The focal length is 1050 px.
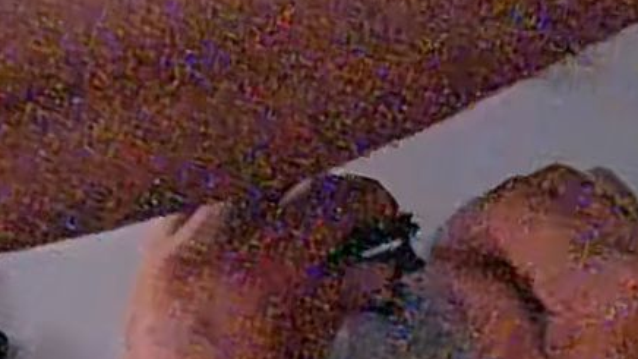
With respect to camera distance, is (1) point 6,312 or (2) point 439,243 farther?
(1) point 6,312

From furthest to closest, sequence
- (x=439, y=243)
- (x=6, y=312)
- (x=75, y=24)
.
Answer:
(x=6, y=312), (x=439, y=243), (x=75, y=24)

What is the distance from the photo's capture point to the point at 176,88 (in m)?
0.294

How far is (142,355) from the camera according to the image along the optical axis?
1.018ft

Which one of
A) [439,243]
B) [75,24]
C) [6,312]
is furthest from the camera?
[6,312]

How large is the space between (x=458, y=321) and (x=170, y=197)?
10.3 centimetres

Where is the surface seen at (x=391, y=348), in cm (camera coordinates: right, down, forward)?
(2.3, 5.4, 33.5)

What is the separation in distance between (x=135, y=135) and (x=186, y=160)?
1.6cm

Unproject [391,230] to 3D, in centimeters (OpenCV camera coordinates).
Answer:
(2.3, 1.6, 33.3)

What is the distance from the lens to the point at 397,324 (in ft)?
1.102

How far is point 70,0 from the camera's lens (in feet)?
0.896

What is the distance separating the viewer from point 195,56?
0.294 meters

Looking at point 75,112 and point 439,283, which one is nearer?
point 75,112

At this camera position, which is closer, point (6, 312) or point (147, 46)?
point (147, 46)

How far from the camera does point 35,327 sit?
0.382m

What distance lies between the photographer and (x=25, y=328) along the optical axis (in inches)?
15.01

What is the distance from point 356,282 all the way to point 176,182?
0.068 m

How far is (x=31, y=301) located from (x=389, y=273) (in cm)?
13.6

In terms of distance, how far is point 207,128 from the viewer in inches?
11.83

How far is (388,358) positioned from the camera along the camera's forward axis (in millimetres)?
335

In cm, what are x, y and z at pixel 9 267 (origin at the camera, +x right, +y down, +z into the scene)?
(-11.0, 3.1, 37.7)

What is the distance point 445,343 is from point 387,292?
26mm
